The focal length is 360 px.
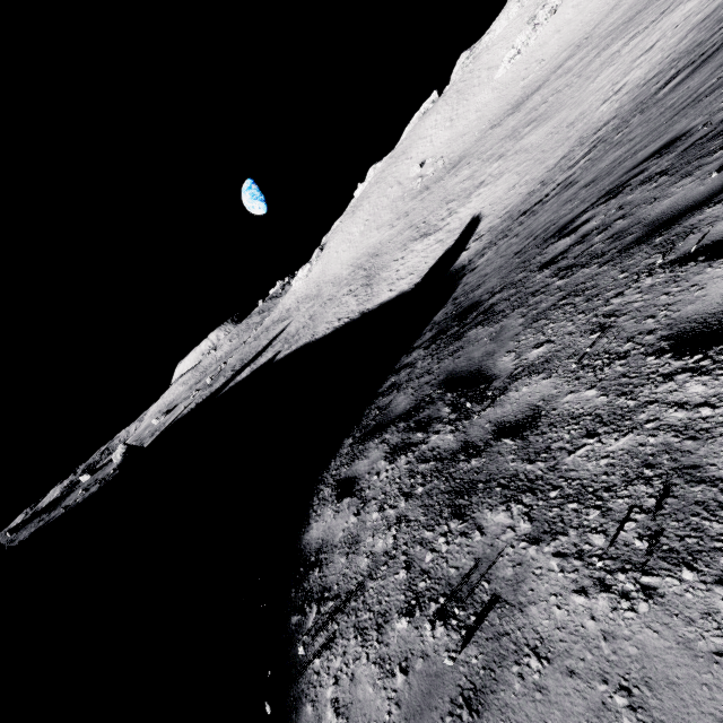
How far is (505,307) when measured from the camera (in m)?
5.68

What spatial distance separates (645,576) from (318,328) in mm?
46487

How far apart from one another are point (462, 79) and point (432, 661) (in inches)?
3449

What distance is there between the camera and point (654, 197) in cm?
455

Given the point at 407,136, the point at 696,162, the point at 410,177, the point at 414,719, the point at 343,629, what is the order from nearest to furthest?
1. the point at 414,719
2. the point at 343,629
3. the point at 696,162
4. the point at 410,177
5. the point at 407,136

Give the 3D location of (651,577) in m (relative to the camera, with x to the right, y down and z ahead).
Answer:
(1.17, 0.87, 1.45)

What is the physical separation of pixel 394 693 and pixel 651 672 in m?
1.19

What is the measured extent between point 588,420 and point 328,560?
99.2 inches

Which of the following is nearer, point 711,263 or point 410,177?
point 711,263

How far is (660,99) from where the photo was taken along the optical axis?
37.0ft

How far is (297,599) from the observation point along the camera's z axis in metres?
3.23

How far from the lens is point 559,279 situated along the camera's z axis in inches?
188

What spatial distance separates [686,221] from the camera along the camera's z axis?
10.9ft

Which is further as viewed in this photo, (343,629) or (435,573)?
(343,629)

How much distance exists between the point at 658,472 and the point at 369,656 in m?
1.88

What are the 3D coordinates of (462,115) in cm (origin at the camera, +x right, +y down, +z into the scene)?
(1724, -4191, 6166)

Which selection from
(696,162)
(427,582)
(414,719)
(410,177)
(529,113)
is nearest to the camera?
(414,719)

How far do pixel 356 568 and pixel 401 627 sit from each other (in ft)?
2.80

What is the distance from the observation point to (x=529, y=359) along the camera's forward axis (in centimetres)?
353

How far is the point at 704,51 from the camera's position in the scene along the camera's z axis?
1138 cm

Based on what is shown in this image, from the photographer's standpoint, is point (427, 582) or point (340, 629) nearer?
point (427, 582)

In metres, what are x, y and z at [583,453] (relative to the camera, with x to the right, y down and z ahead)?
(1.34, 0.56, 2.19)

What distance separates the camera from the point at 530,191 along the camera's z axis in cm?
2227
